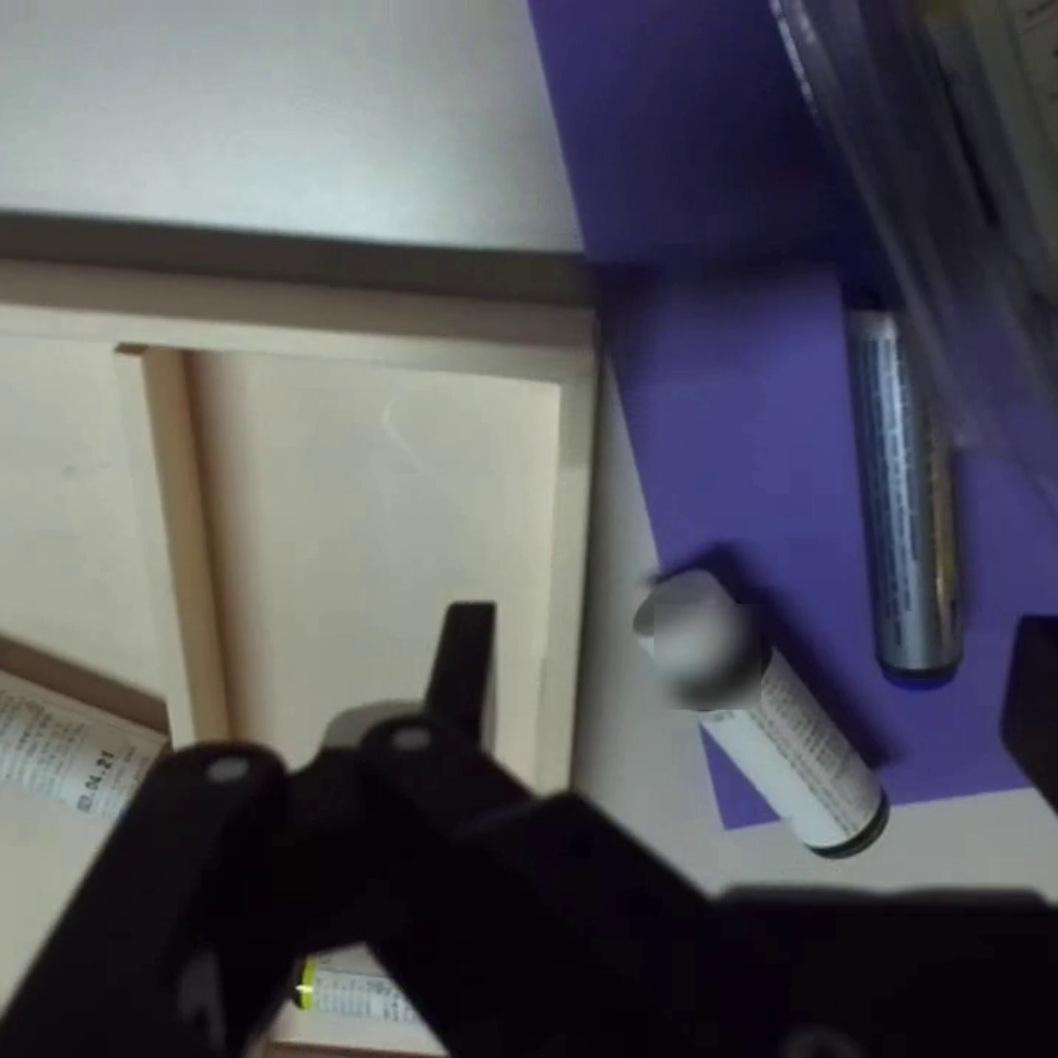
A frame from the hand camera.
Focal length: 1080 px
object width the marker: 0.7 inches.
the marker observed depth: 8.7 inches.
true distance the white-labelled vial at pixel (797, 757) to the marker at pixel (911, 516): 2.4 inches.
